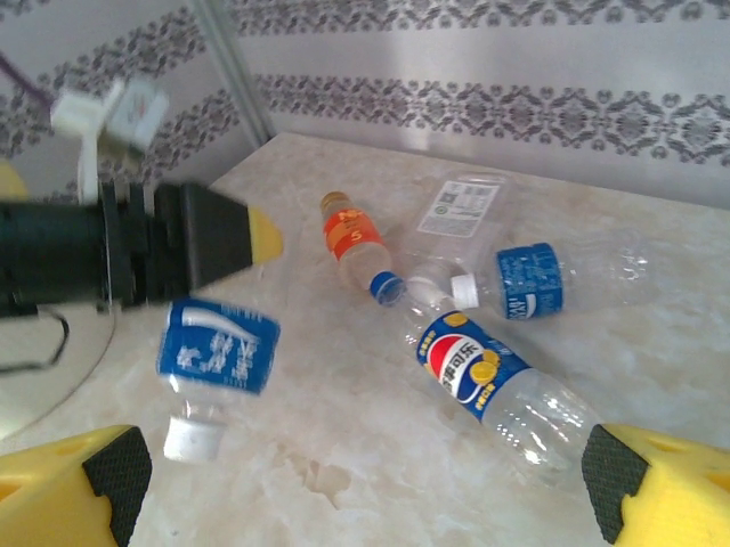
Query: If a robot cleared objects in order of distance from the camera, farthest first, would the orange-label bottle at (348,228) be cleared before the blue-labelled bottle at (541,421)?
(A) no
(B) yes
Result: (B) yes
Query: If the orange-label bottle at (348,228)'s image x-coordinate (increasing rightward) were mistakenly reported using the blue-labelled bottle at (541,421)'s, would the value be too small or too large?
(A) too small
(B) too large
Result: (B) too large
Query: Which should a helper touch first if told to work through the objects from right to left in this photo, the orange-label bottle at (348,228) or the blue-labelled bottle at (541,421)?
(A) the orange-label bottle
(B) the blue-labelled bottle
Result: (B) the blue-labelled bottle
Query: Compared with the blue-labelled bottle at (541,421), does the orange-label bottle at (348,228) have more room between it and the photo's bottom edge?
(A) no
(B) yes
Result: (B) yes
